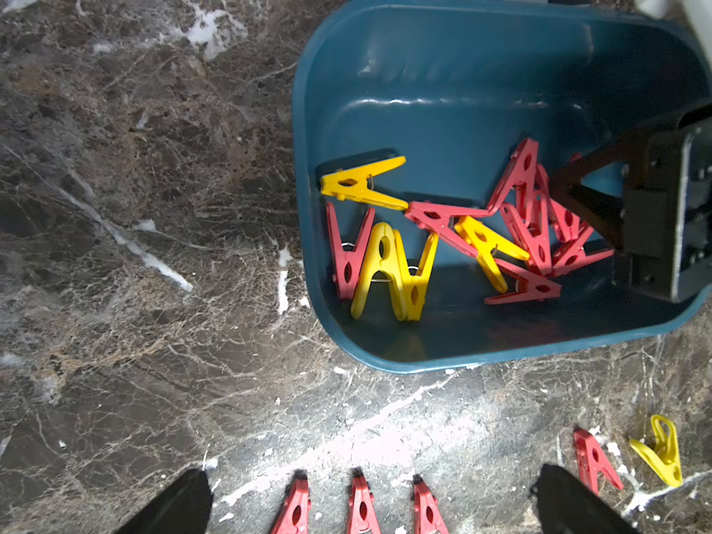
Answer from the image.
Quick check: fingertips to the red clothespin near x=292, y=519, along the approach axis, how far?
7cm
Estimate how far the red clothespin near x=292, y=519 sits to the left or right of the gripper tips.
5cm to the left
